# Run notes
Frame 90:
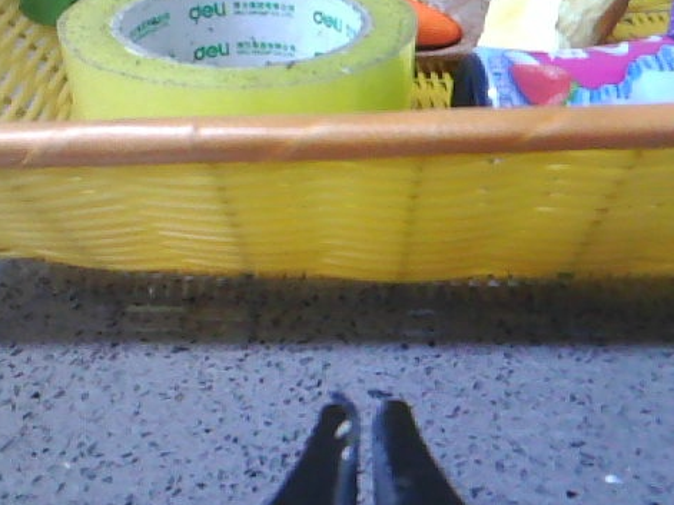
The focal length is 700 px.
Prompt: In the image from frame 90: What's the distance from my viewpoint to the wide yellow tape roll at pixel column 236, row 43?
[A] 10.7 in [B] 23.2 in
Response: [A]

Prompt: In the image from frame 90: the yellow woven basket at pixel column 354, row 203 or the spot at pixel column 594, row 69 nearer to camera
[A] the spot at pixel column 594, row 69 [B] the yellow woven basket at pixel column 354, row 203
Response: [B]

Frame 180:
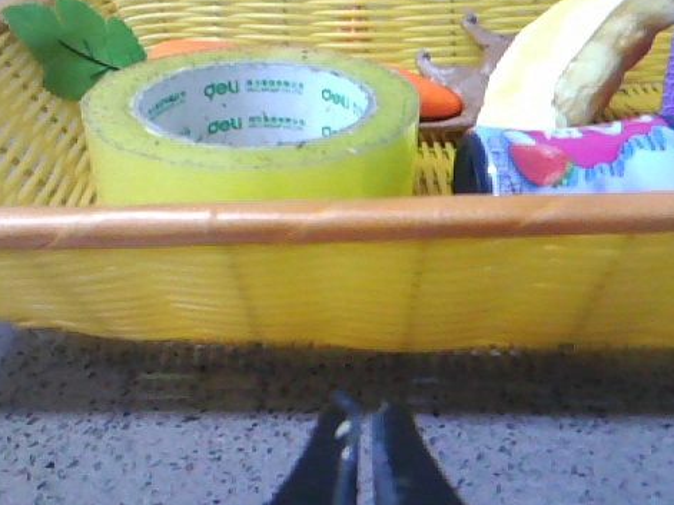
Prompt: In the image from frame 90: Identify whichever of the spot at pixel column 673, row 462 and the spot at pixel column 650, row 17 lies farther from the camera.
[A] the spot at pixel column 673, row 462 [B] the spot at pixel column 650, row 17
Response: [B]

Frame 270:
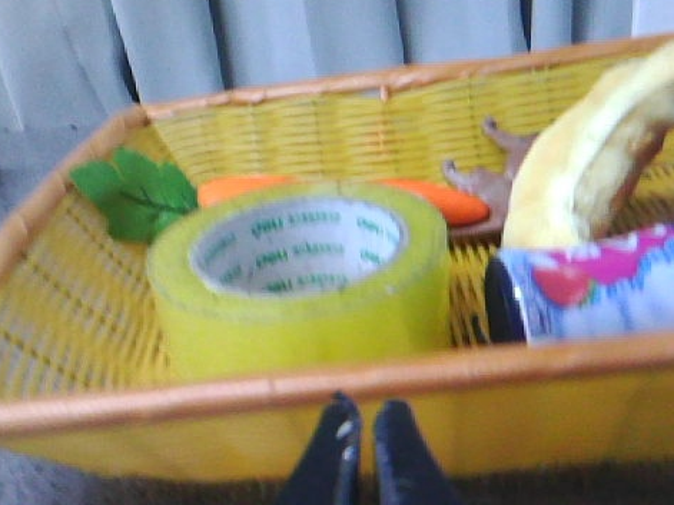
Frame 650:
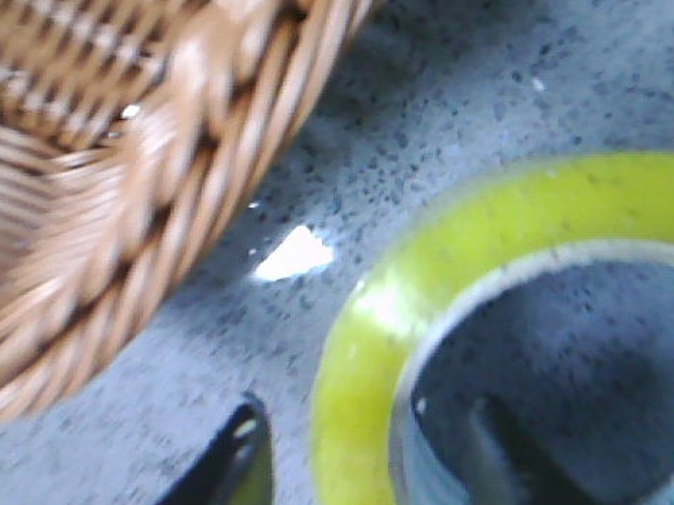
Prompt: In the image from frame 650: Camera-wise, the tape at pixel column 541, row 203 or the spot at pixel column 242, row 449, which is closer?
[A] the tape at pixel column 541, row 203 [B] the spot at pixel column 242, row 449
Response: [B]

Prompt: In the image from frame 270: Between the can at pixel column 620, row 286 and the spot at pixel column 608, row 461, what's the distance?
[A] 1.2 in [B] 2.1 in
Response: [B]

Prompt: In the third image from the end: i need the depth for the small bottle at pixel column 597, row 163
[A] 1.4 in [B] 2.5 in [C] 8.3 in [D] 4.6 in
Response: [C]

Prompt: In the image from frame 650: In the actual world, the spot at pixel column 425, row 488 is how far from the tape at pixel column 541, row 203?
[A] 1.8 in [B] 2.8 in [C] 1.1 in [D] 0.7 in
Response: [B]

